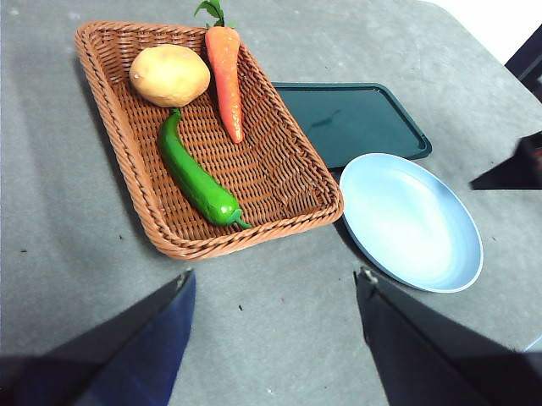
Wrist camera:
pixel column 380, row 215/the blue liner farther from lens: no blue liner in view
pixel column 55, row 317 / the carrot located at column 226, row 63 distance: 30.6 centimetres
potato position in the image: column 170, row 75
